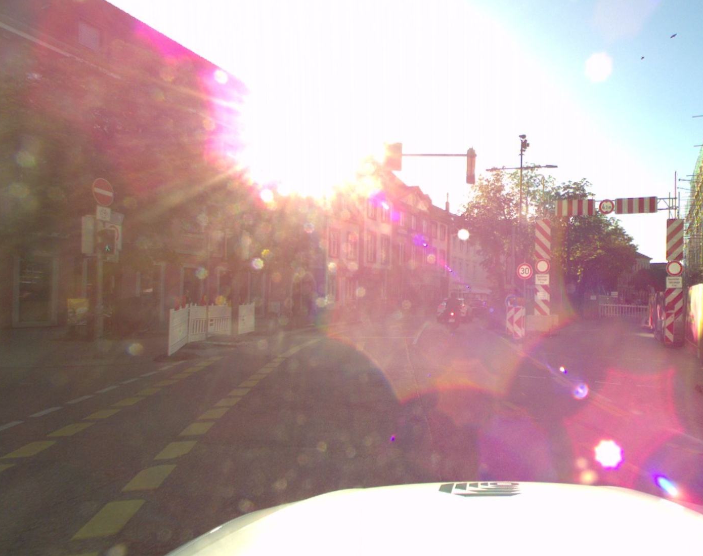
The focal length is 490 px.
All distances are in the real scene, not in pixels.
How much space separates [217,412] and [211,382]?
2365 millimetres

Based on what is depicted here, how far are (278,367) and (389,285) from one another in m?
37.5

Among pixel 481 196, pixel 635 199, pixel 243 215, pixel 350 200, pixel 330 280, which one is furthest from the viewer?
pixel 350 200

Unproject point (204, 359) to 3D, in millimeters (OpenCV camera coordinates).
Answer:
(-3027, 1776, 11830)

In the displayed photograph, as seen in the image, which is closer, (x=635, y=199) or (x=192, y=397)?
(x=192, y=397)

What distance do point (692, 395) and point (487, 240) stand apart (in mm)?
31389

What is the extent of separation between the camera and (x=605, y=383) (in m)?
7.57

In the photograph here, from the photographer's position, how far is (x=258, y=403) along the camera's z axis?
23.1ft

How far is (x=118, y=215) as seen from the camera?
13.6m

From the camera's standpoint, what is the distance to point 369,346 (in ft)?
46.2

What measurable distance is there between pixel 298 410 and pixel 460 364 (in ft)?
15.3

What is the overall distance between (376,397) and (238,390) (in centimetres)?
229

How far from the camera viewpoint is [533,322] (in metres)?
18.0

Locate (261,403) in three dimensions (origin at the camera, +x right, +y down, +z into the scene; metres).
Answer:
(-1.10, 1.65, 6.96)

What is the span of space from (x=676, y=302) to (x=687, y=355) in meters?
5.80

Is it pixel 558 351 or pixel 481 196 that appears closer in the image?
pixel 558 351

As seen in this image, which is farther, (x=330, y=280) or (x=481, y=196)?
(x=330, y=280)

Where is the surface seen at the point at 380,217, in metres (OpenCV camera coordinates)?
(3.00, -5.49, 46.15)

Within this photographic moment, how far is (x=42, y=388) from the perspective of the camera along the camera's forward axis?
903cm

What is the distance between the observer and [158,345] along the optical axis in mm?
14664

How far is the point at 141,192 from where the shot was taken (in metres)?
16.7

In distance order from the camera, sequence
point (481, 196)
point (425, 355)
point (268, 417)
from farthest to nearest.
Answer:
point (481, 196)
point (425, 355)
point (268, 417)

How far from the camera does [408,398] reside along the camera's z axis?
6.94 m
